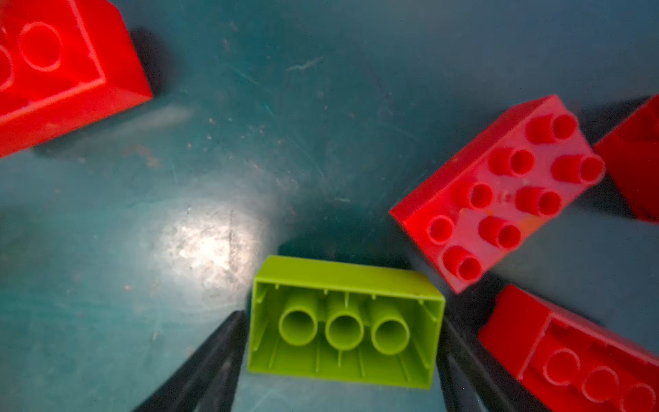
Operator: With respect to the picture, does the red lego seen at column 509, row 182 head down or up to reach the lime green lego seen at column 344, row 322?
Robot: Down.
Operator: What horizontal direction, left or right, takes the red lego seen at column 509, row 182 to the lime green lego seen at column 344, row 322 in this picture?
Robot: Left.
